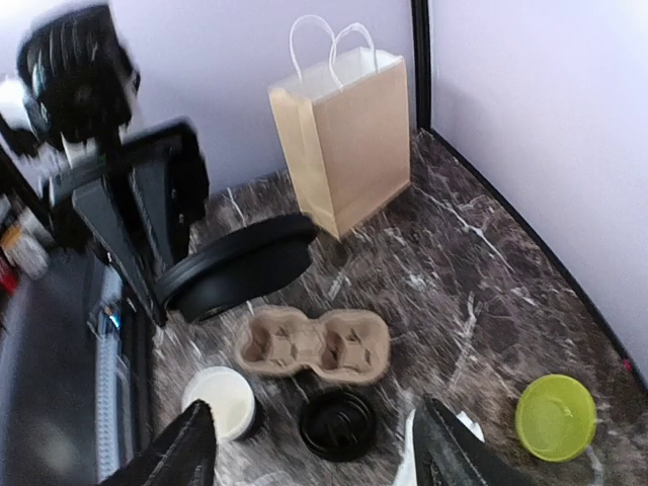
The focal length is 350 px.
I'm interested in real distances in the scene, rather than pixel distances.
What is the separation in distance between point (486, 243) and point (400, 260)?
0.16m

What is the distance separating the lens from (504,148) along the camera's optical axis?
1.954 feet

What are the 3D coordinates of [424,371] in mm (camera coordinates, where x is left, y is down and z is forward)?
(-154, 177, 446)

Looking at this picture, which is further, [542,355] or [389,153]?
[389,153]

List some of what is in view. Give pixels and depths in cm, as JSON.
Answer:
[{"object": "small green round dish", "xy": [555, 417], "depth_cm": 34.3}]

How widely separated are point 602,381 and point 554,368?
0.09 metres

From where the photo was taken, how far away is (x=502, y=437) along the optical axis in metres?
0.36

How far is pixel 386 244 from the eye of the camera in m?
0.60

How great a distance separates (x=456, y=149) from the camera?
2.523ft

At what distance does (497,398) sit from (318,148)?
0.44 m

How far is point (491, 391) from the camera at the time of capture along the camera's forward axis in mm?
404

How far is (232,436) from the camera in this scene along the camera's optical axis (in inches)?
13.06

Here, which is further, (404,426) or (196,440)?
(404,426)

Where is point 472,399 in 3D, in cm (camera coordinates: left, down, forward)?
(-21.3, 21.0, 40.4)

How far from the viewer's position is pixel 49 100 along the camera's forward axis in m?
0.10

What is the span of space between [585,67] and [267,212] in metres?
0.63

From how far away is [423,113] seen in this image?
0.82 m
